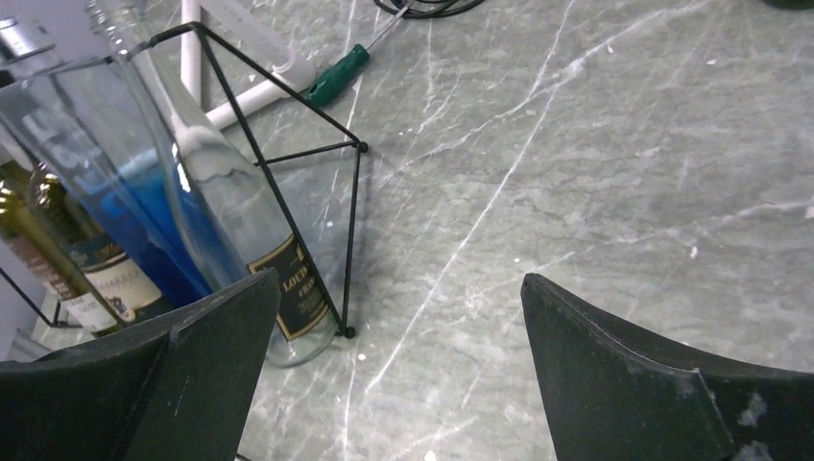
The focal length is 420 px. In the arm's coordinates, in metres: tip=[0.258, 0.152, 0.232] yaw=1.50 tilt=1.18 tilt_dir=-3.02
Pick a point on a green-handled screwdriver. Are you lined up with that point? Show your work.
Green-handled screwdriver: pixel (334, 79)
Going straight down, the gripper lands at: (526, 315)
Gap right in the image ≈ -0.187 m
Gap up in the image ≈ 0.263 m
Image right, in the arm's axes = (cos(yaw), sin(yaw)) = (cos(1.50), sin(1.50)) = (0.071, 0.997)
Image up, in the arm's axes = (-sin(yaw), cos(yaw)) = (-0.997, 0.071)
Move = gap right * image right + gap up * image up = -0.187 * (0.071, 0.997) + 0.263 * (-0.997, 0.071) = (-0.275, -0.168) m
Goal = tip + move = (0.258, 0.152) + (-0.275, -0.168) = (-0.017, -0.016) m
Distance to move = sqrt((-0.275)^2 + (-0.168)^2) = 0.322 m
Lined up (within 0.02 m)? 0.322 >= 0.02, so no
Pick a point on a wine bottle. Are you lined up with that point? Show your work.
Wine bottle: pixel (24, 235)
Going straight down, the gripper lands at: (526, 315)
Gap right in the image ≈ -0.440 m
Gap up in the image ≈ 0.079 m
Image right, in the arm's axes = (cos(yaw), sin(yaw)) = (cos(1.50), sin(1.50)) = (0.071, 0.997)
Image up, in the arm's axes = (-sin(yaw), cos(yaw)) = (-0.997, 0.071)
Move = gap right * image right + gap up * image up = -0.440 * (0.071, 0.997) + 0.079 * (-0.997, 0.071) = (-0.110, -0.433) m
Goal = tip + move = (0.258, 0.152) + (-0.110, -0.433) = (0.148, -0.281) m
Distance to move = sqrt((-0.110)^2 + (-0.433)^2) = 0.447 m
Lined up (within 0.02 m)? 0.447 >= 0.02, so no
